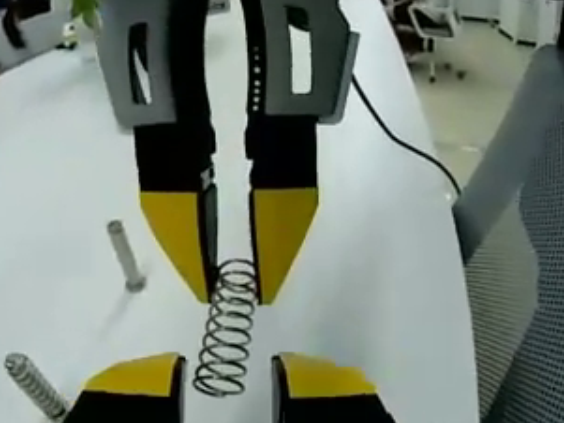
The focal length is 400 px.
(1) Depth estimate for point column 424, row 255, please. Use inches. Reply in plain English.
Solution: Approximately 11.5 in.
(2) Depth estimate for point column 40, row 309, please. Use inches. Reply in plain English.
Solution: Approximately 10.2 in.
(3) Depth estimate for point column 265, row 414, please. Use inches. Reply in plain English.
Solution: Approximately 7.9 in.
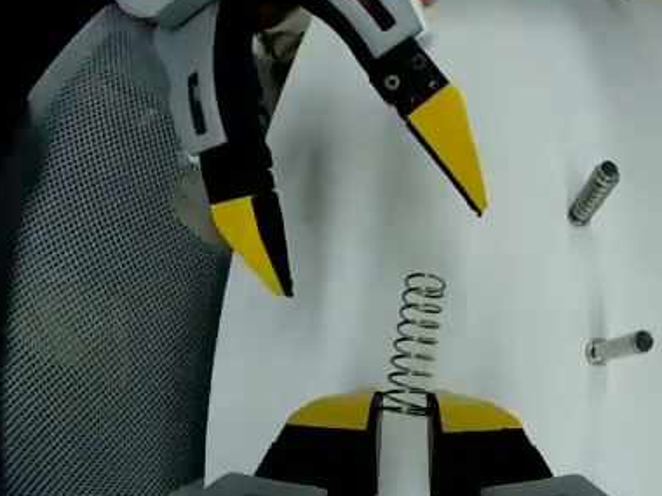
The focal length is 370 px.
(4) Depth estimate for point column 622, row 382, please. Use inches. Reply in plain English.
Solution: Approximately 6.2 in.
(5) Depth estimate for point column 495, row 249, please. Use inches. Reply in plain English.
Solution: Approximately 8.3 in.
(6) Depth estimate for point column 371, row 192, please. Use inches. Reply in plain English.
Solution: Approximately 9.8 in.
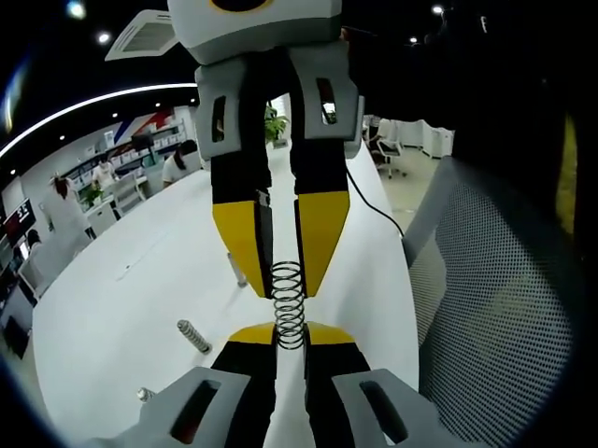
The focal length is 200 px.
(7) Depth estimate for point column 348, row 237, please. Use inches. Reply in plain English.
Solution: Approximately 13.5 in.
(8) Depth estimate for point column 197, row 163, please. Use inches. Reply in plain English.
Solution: Approximately 53.9 in.
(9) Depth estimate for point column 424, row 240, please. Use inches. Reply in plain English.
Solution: Approximately 10.2 in.
